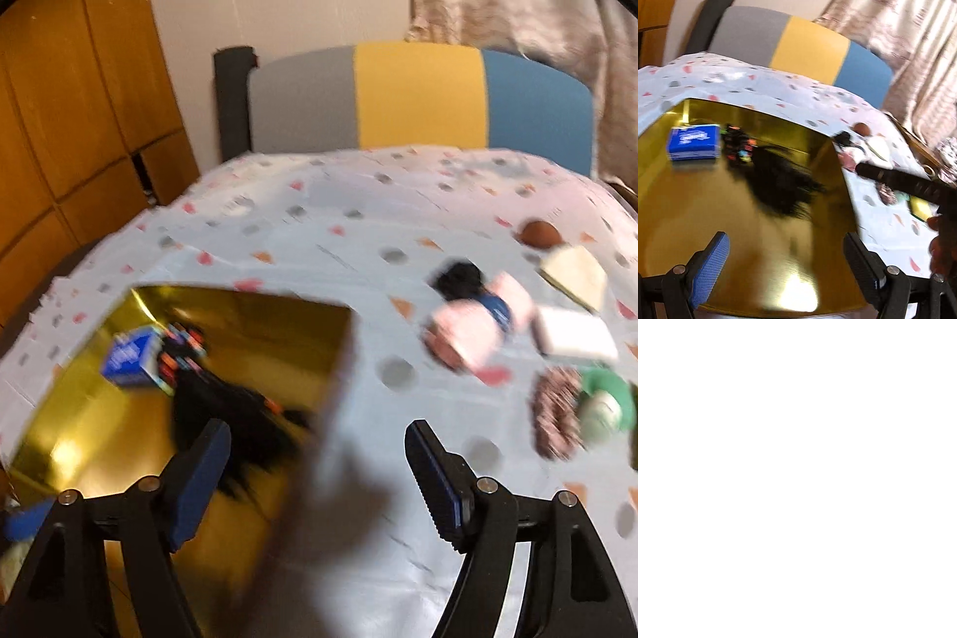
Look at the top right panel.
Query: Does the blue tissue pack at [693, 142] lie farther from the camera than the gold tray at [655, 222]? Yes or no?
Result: Yes
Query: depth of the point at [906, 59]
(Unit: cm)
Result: About 93.4 centimeters from the camera.
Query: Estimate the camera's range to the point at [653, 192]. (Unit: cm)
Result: Its depth is about 15.9 centimeters.
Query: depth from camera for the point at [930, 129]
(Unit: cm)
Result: I'd say 123.8 centimeters.
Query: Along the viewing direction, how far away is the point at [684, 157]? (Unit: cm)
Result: Around 20.7 centimeters.
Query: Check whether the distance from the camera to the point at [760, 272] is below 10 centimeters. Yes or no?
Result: No
